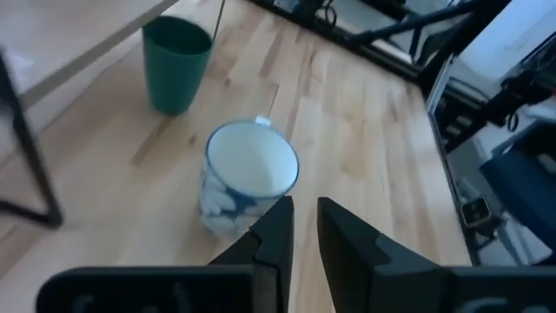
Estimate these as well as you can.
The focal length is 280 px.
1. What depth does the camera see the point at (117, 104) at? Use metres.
Around 0.317 m
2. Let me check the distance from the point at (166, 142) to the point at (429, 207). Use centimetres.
Around 41.2 cm
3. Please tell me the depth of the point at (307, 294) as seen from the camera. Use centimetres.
Around 27.9 cm
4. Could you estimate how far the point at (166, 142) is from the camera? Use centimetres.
Around 31.5 cm
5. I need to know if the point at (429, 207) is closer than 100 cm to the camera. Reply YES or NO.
YES
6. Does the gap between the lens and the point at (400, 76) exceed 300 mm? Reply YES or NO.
YES
